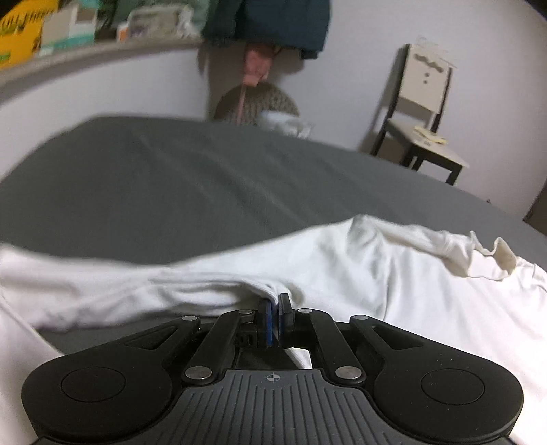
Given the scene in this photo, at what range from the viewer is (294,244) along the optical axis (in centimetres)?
26.7

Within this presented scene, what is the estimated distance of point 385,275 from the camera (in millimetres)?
257

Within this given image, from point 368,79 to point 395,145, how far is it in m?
0.413

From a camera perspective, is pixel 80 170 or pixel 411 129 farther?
pixel 411 129

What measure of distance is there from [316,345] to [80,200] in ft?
0.974

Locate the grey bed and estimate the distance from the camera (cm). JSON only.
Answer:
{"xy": [205, 185], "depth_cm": 30.5}

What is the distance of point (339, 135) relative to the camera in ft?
4.705

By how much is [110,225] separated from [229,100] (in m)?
1.220

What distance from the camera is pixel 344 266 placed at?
0.254 m

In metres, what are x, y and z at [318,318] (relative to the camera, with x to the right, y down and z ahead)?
(0.018, 0.031, 0.099)

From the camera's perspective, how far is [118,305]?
16.5cm

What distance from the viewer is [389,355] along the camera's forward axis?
65 millimetres

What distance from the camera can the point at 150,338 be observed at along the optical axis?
78 mm

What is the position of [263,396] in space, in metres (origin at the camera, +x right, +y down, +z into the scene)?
(-0.002, 0.036, 0.052)

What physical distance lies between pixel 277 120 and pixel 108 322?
4.067ft

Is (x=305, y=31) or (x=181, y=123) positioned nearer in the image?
(x=181, y=123)

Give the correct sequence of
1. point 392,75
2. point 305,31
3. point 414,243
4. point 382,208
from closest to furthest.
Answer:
point 414,243
point 382,208
point 305,31
point 392,75

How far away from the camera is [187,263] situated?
0.219 meters
